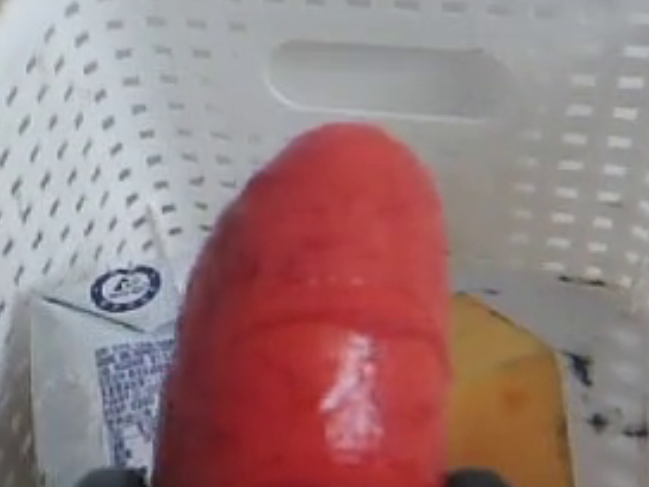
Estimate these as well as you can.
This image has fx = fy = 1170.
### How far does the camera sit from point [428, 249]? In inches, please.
4.4 in

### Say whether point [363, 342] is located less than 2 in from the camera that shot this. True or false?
false

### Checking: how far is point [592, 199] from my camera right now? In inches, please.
10.2 in

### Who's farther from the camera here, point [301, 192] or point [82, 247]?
point [82, 247]

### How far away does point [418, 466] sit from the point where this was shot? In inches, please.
4.0 in

